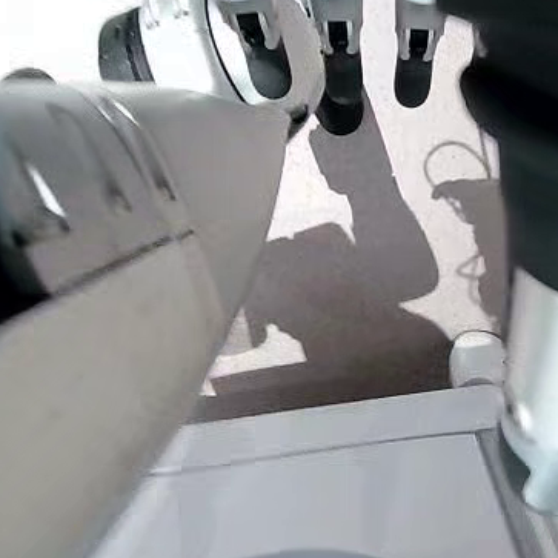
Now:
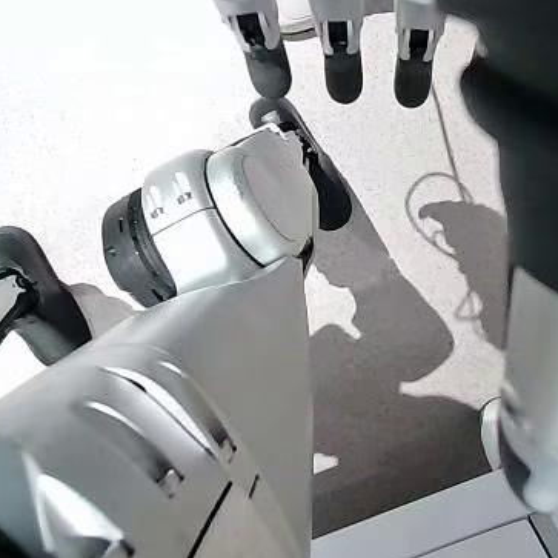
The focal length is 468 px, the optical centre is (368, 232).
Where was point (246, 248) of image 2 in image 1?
[234, 81]
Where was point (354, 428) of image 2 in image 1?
[332, 330]
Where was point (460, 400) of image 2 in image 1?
[437, 325]
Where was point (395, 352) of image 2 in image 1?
[383, 268]
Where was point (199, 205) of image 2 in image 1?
[194, 25]
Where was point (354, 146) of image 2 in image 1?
[378, 52]
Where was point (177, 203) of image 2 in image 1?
[173, 18]
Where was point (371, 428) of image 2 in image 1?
[348, 333]
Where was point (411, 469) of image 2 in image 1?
[378, 378]
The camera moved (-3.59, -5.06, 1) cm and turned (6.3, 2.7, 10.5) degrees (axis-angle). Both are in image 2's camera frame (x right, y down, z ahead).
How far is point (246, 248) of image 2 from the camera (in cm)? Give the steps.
Match in image 1: (234, 81)
Lens distortion: small
Corrected for the turn = (234, 81) rotated by (-6.3, -2.7, -10.5) degrees = (193, 162)
Shift in y = 162 - 248 = -86 px
Pixels from centre = 162 - 232 = -70 px
Depth = (focal length * move down - pixels from centre * move ahead) / shift = (468 * (-5.06) - (-70) * 1) / (-86) = (-2368.08 - (-70)) / (-86) = -2298.08 / (-86) = 26.7 cm
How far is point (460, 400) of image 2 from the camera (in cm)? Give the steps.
Match in image 1: (437, 325)
Lens distortion: small
Corrected for the turn = (437, 325) rotated by (-6.3, -2.7, -10.5) degrees = (437, 366)
Shift in y = 366 - 400 = -34 px
Pixels from centre = 366 - 232 = 134 px
Depth = (focal length * move down - pixels from centre * move ahead) / shift = (468 * (-5.06) - 134 * 1) / (-34) = (-2368.08 - 134) / (-34) = -2502.08 / (-34) = 73.6 cm
